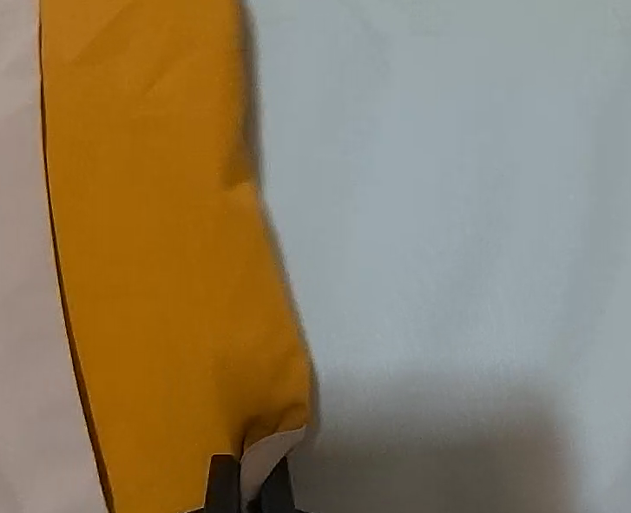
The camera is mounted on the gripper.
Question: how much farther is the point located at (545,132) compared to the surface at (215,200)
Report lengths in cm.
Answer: 5.1 centimetres

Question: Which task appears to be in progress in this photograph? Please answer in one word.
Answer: Folding

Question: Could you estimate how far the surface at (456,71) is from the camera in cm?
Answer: 18.8 centimetres

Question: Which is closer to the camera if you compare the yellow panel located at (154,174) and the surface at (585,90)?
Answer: the yellow panel located at (154,174)

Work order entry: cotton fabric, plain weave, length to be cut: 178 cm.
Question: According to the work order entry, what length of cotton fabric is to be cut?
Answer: The length of cotton fabric to be cut is 178 cm.

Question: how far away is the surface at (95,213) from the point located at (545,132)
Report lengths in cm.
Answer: 15.5 centimetres

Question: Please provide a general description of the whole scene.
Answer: A broad mustard-coloured strip of material runs down the left part of the view, with a pale pinkish area on its far left and a large pale blue-grey surface on its right. At the bottom, two dark fingers pinch a corner of the material, exposing a paler underside. A soft shadow falls across the lower right of the pale surface.

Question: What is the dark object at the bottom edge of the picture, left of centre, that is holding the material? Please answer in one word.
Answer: Gripper

